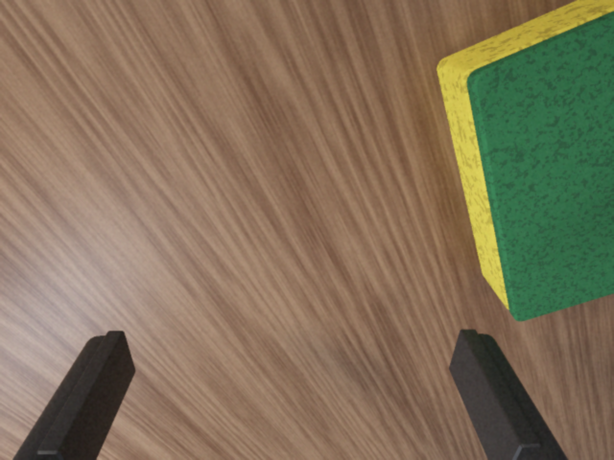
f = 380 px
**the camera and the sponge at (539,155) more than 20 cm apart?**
no

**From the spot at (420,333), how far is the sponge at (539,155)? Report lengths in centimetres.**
approx. 11.6 cm

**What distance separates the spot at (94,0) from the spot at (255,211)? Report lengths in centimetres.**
approx. 9.0 cm

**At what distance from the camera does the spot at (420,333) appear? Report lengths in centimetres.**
approx. 20.5 cm

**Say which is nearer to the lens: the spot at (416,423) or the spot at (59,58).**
the spot at (59,58)

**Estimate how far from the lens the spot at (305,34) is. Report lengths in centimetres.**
approx. 13.0 cm

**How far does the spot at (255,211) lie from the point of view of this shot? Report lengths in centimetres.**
approx. 16.3 cm

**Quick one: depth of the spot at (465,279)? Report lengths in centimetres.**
approx. 18.7 cm

